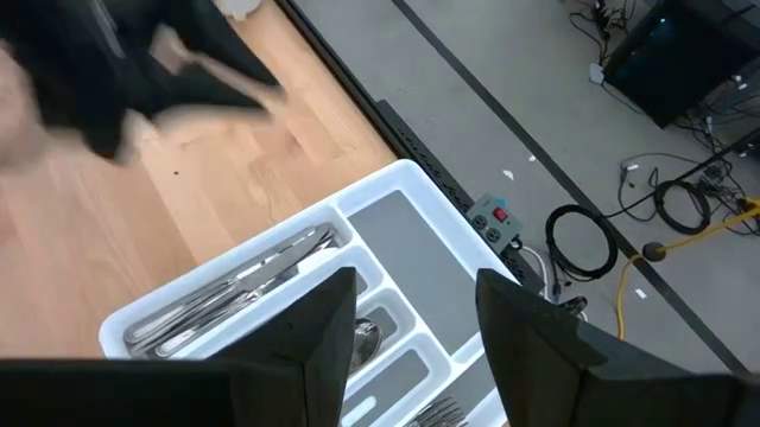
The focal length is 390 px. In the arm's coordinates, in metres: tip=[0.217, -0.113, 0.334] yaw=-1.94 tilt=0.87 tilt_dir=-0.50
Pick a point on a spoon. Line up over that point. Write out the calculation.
Spoon: pixel (368, 333)
Spot straight below the gripper: (343, 385)
Error right in the picture ~ 0.022 m
Error up in the picture ~ 0.049 m
Picture right, in the arm's axes = (cos(yaw), sin(yaw)) = (cos(-1.94), sin(-1.94)) = (-0.361, -0.933)
Picture up, in the arm's axes = (-sin(yaw), cos(yaw)) = (0.933, -0.361)
Move = error right * picture right + error up * picture up = 0.022 * (-0.361, -0.933) + 0.049 * (0.933, -0.361) = (0.038, -0.038) m
Goal = tip + move = (0.217, -0.113) + (0.038, -0.038) = (0.255, -0.151) m
Length of the move = sqrt(0.038**2 + (-0.038)**2) = 0.054 m
Lined up before the move (within 0.02 m)? 0.054 >= 0.02, so no
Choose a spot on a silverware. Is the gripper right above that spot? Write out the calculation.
Silverware: pixel (159, 333)
Spot straight below the gripper: (343, 385)
Error right in the picture ~ -0.188 m
Error up in the picture ~ 0.042 m
Picture right, in the arm's axes = (cos(yaw), sin(yaw)) = (cos(-1.94), sin(-1.94)) = (-0.361, -0.933)
Picture up, in the arm's axes = (-sin(yaw), cos(yaw)) = (0.933, -0.361)
Move = error right * picture right + error up * picture up = -0.188 * (-0.361, -0.933) + 0.042 * (0.933, -0.361) = (0.107, 0.160) m
Goal = tip + move = (0.217, -0.113) + (0.107, 0.160) = (0.324, 0.047) m
Length of the move = sqrt(0.107**2 + 0.160**2) = 0.192 m
Lined up (within 0.02 m)? 0.192 >= 0.02, so no
